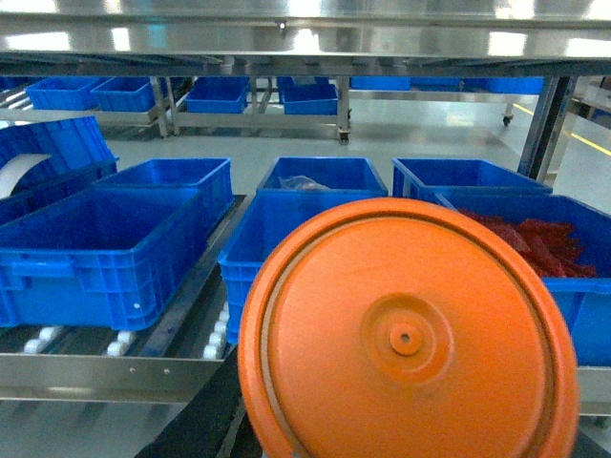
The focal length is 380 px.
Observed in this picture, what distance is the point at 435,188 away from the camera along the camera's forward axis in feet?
3.298

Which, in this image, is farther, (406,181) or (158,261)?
(406,181)

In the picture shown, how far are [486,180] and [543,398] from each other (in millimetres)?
1434

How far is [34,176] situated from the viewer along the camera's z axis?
104.5 centimetres

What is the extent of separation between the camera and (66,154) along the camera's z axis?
1.177 m

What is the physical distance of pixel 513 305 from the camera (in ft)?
0.229

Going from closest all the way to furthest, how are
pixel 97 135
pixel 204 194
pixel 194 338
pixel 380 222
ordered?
pixel 380 222 → pixel 194 338 → pixel 204 194 → pixel 97 135

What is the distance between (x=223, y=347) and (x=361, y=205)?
66.5 centimetres

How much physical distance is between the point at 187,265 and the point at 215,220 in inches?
12.77

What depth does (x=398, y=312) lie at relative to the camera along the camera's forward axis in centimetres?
7.2

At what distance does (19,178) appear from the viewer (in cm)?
95.8

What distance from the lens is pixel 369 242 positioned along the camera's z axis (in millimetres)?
69

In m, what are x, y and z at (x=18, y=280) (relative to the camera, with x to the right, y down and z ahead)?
(-0.503, 0.072, 0.657)

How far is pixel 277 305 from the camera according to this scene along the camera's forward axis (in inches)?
2.72

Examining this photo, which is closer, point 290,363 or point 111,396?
point 290,363

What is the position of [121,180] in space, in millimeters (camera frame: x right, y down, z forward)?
(-601, -181, 1212)

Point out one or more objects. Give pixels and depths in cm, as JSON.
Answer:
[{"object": "orange cap", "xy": [410, 334], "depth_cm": 7.3}]

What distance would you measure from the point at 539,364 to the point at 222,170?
4.339ft
